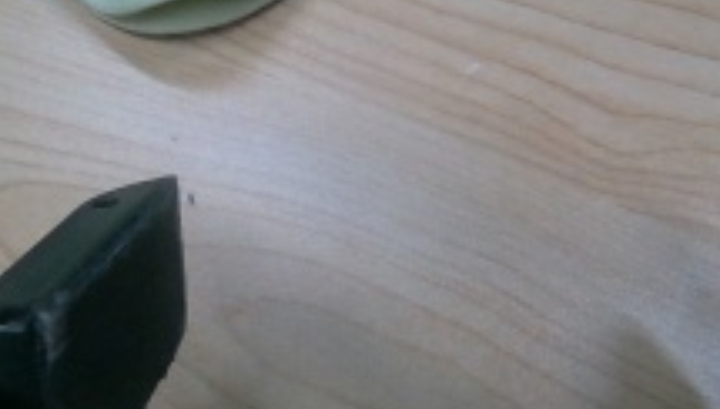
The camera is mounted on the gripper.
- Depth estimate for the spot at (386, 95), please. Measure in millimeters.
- The depth is 138 millimeters.
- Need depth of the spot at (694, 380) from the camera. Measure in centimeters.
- I'd estimate 10.9 centimeters.
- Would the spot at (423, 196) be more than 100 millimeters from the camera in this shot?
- Yes.
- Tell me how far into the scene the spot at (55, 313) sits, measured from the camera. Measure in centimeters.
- 6.5 centimeters.
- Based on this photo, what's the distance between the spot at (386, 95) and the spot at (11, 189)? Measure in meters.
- About 0.069 meters, straight-line.
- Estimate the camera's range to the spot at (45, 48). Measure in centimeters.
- That's 14.6 centimeters.
